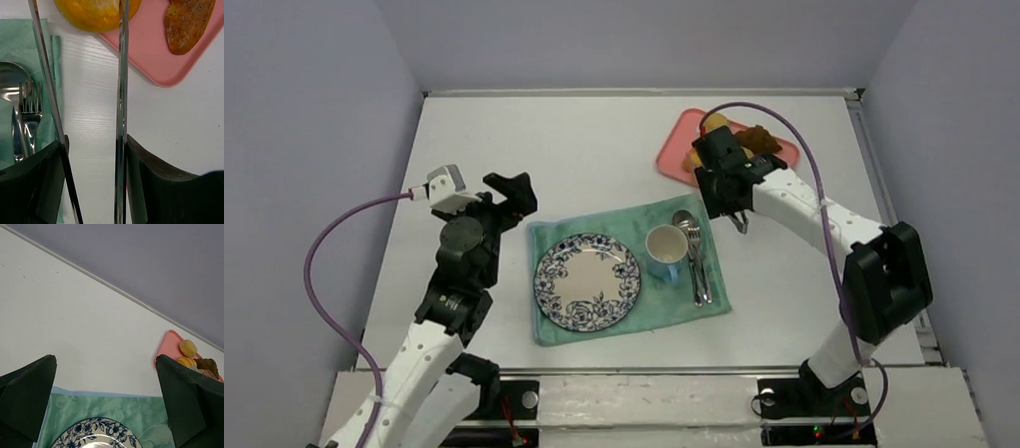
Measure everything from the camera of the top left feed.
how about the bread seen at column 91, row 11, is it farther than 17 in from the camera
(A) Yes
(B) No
(B)
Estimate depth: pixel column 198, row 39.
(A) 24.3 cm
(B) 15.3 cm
(A)
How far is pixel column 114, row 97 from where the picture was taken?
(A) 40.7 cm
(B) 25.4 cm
(B)
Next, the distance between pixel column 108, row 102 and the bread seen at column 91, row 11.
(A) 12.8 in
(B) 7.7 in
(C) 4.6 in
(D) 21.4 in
(C)
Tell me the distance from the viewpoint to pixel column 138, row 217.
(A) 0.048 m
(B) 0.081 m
(B)
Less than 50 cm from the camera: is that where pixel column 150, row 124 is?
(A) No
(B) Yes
(B)
